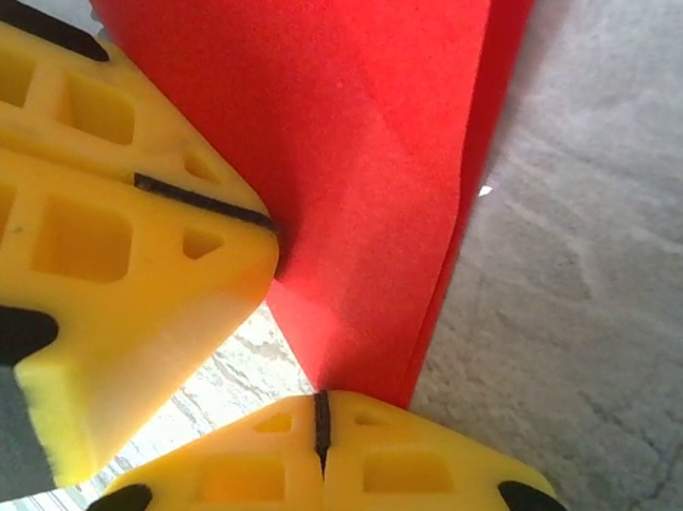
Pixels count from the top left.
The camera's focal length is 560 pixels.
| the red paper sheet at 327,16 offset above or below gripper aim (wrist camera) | Up 6 centimeters |
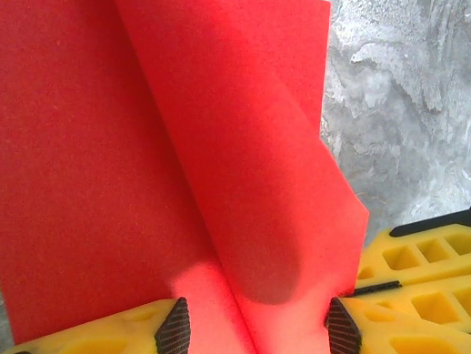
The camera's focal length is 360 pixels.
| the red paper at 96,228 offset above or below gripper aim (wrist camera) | Up 3 centimeters |
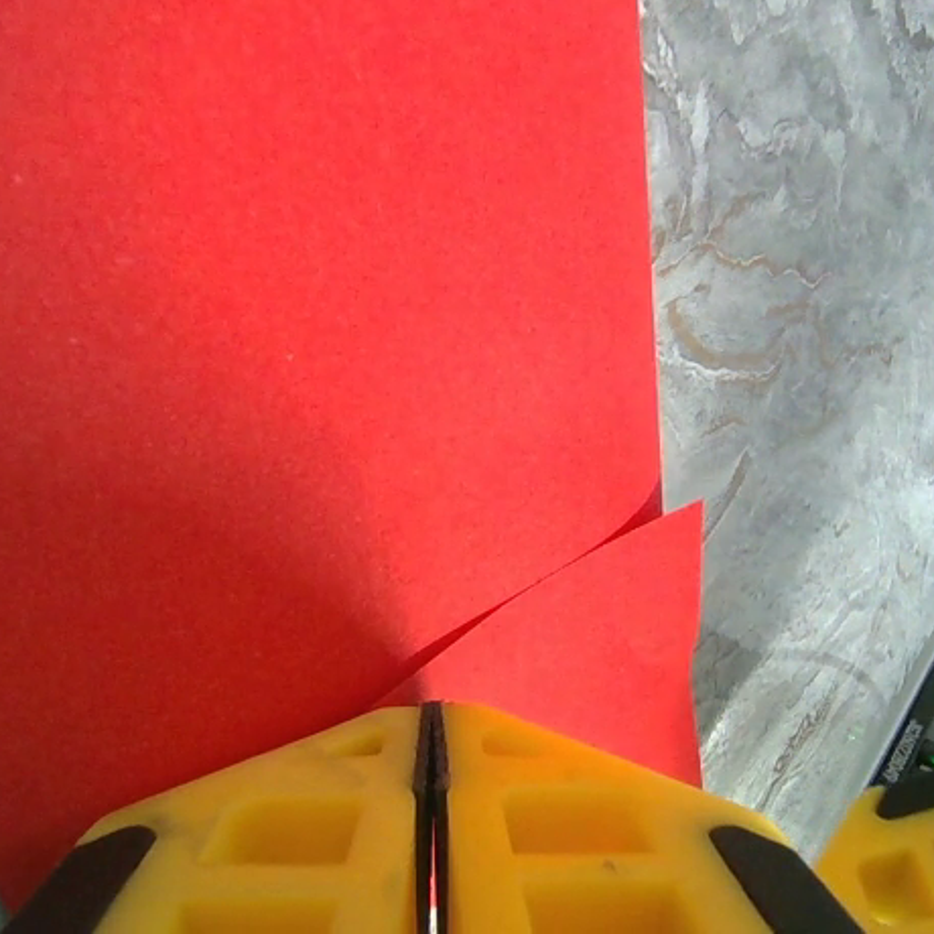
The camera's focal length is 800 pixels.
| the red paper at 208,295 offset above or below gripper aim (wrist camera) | Up 5 centimeters |
